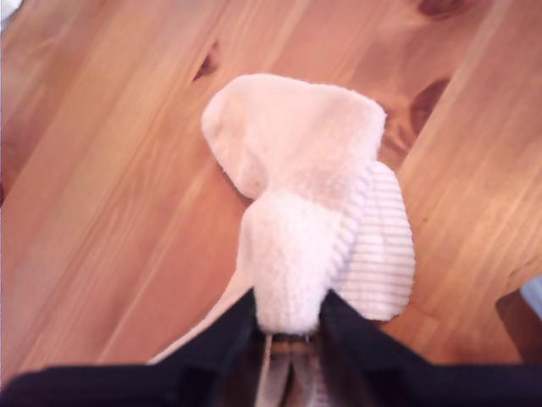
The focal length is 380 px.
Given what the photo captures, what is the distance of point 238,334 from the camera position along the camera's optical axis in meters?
0.093

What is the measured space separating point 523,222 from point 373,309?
0.072 metres

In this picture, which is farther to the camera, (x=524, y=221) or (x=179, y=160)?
(x=179, y=160)

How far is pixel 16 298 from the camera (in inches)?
9.78

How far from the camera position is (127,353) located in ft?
0.689

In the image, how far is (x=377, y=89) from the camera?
0.195m

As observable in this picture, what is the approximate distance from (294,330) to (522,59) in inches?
6.44

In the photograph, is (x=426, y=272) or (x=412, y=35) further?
(x=412, y=35)

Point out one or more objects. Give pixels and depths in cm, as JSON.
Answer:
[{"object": "beige sock", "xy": [297, 253], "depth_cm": 10.5}]

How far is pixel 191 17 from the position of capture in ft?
0.829

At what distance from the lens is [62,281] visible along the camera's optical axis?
0.781 ft

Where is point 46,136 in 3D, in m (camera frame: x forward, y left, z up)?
(0.276, 0.165, 0.052)

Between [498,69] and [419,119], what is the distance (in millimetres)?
40

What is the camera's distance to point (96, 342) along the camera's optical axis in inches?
8.62

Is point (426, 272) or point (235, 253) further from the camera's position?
point (235, 253)

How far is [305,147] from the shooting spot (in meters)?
0.125

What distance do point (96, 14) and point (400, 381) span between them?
1.059 ft

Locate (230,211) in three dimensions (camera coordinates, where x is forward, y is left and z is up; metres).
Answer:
(0.208, 0.025, -0.002)
